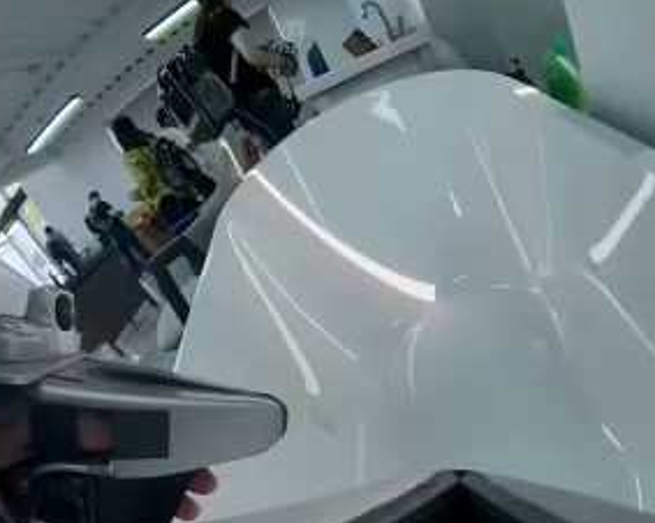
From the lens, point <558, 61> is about 540 mm away.
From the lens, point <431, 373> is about 712 mm away.
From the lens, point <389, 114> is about 901 mm away.
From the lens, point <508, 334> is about 664 mm away.
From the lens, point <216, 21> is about 1447 mm away.
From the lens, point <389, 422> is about 658 mm away.
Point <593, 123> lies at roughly 348 mm from the camera.
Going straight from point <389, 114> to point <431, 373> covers 666 mm.
